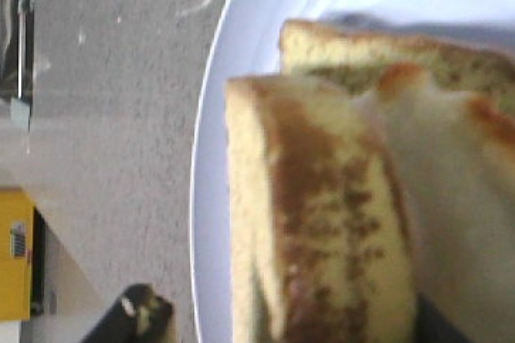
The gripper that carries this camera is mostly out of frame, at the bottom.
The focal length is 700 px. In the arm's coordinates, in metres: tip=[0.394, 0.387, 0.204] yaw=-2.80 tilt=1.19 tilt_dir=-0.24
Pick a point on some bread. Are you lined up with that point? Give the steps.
Bread: at (321, 261)
Spot straight below the gripper: (270, 333)
Offset right in the image ≈ 0.028 m
Offset up in the image ≈ 0.011 m
Image right, in the arm's axes = (cos(yaw), sin(yaw)) = (cos(-2.80), sin(-2.80)) = (-0.942, -0.335)
Image up, in the arm's axes = (-sin(yaw), cos(yaw)) = (0.335, -0.942)
Move = offset right · image right + offset up · image up = 0.028 · (-0.942, -0.335) + 0.011 · (0.335, -0.942) = (-0.023, -0.020) m
Goal = tip + move = (0.394, 0.387) + (-0.023, -0.020) = (0.371, 0.367) m
Length of the move = √((-0.023)² + (-0.020)²) = 0.030 m
Lined up (within 0.02 m)? 0.030 ≥ 0.02, so no
